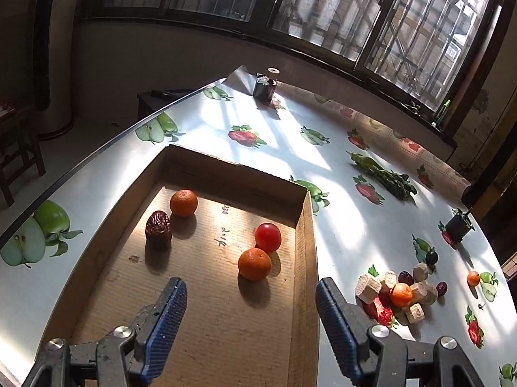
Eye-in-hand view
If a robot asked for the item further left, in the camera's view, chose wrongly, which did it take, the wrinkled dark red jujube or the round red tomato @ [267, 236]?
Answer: the round red tomato
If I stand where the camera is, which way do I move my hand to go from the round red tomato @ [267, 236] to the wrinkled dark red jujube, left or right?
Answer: left
